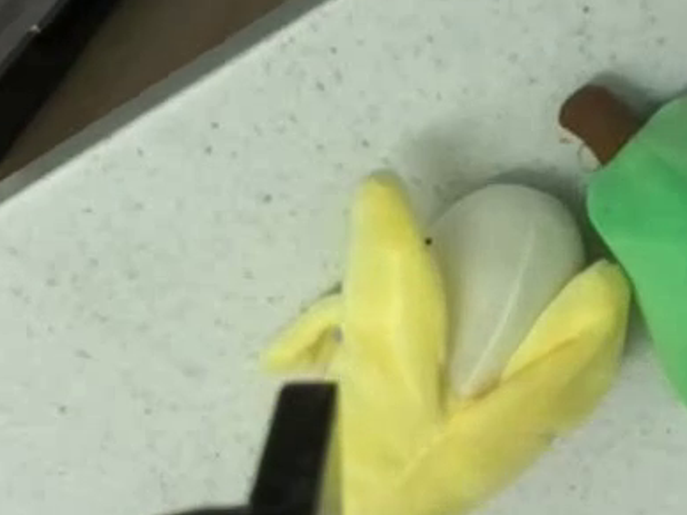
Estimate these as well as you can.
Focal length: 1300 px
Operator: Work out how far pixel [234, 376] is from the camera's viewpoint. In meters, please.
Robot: 0.392 meters
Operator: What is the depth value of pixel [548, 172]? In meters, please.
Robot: 0.348 meters
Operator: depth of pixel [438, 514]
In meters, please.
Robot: 0.340 meters
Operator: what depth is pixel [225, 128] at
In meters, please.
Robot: 0.351 meters
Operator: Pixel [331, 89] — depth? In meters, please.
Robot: 0.342 meters
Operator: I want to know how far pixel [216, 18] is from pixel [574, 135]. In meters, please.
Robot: 0.195 meters
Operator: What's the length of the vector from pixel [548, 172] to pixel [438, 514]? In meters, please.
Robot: 0.096 meters
